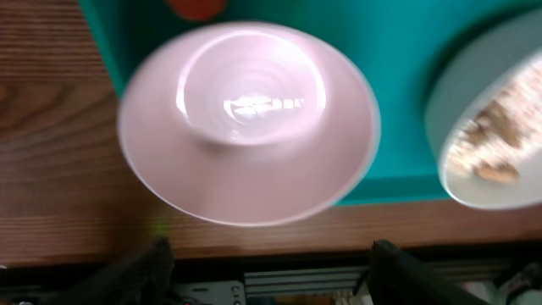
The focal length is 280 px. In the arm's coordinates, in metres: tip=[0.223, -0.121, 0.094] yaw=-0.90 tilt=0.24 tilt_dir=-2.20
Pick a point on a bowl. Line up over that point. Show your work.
Bowl: pixel (249, 115)
Where the gripper would land: (260, 106)
Error right in the picture: about -0.007 m
Error up in the picture: about -0.006 m
Picture right, in the arm's axes = (cos(yaw), sin(yaw)) = (cos(-0.90), sin(-0.90)) = (0.622, -0.783)
Picture up, in the arm's axes = (-sin(yaw), cos(yaw)) = (0.783, 0.622)
Move = error right * picture right + error up * picture up = -0.007 * (0.622, -0.783) + (-0.006) * (0.783, 0.622) = (-0.009, 0.002) m
Target = tip + move = (0.223, -0.121) + (-0.009, 0.002) = (0.214, -0.119) m
Length of the move = sqrt((-0.009)^2 + 0.002^2) = 0.009 m
Already lined up (within 0.02 m)? 0.009 < 0.02, so yes
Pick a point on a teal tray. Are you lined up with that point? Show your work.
Teal tray: pixel (400, 36)
Where the gripper would land: (260, 106)
Error right in the picture: about 0.076 m
Error up in the picture: about 0.042 m
Picture right, in the arm's axes = (cos(yaw), sin(yaw)) = (cos(-0.90), sin(-0.90)) = (0.622, -0.783)
Picture up, in the arm's axes = (-sin(yaw), cos(yaw)) = (0.783, 0.622)
Move = error right * picture right + error up * picture up = 0.076 * (0.622, -0.783) + 0.042 * (0.783, 0.622) = (0.080, -0.033) m
Target = tip + move = (0.223, -0.121) + (0.080, -0.033) = (0.303, -0.154) m
Length of the move = sqrt(0.080^2 + (-0.033)^2) = 0.087 m
Lined up (within 0.02 m)? 0.087 >= 0.02, so no
